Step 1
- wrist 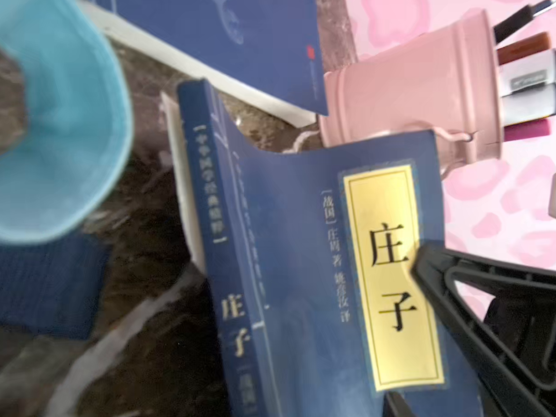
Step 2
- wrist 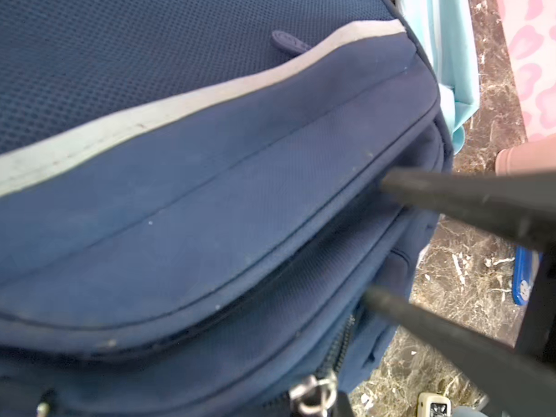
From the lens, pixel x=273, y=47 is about 14.3 cm away.
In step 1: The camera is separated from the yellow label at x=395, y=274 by 12.7 cm.
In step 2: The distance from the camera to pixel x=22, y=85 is 9.4 cm.
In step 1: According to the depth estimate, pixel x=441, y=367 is 11.7 cm from the camera.
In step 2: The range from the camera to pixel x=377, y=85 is 15.3 cm.
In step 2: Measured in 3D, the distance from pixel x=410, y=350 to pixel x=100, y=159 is 32.1 cm.
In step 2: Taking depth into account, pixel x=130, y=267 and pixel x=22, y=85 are 5.5 cm apart.
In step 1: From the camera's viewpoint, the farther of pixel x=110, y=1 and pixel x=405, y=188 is pixel x=405, y=188.
